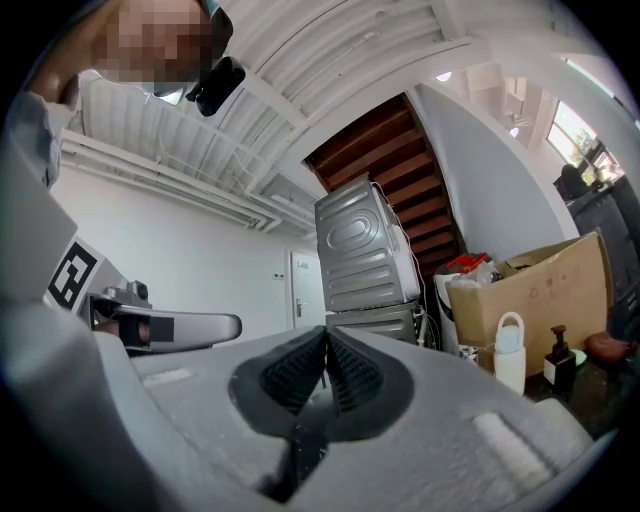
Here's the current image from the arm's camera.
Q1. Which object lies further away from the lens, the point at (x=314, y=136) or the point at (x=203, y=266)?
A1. the point at (x=203, y=266)

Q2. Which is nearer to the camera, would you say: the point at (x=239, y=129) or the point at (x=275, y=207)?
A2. the point at (x=239, y=129)

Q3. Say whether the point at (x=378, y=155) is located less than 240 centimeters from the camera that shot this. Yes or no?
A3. yes

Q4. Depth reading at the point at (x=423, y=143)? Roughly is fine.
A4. 122 centimeters

